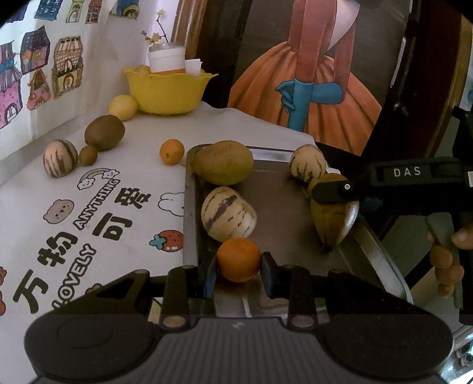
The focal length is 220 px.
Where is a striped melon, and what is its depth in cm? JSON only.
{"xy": [227, 216], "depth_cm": 17.0}
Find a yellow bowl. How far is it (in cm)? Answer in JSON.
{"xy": [174, 94], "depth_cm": 39.2}
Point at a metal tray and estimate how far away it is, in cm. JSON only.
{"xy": [284, 231], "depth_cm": 22.6}
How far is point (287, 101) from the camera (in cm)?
74.1
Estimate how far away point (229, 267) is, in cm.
14.2
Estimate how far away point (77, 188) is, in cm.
20.5
